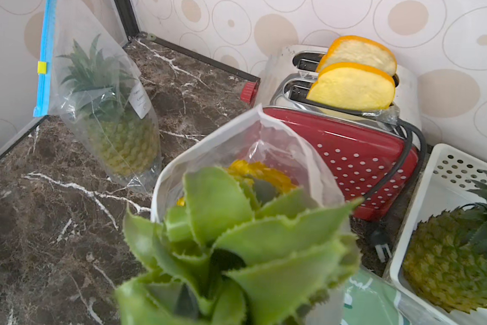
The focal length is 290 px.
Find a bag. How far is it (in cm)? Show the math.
Location: (89, 89)
Endpoints: (54, 114), (127, 55)
Size in pixels = sqrt((127 - 54)^2 + (114 - 55)^2) = 94 px
Physical size ≈ 13.0 cm
Depth = focal length * physical size / size in pixels = 290 * 13.0 / 94 = 40.1 cm
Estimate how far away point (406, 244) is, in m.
0.395
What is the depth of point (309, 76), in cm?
42.4
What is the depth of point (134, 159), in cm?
50.2
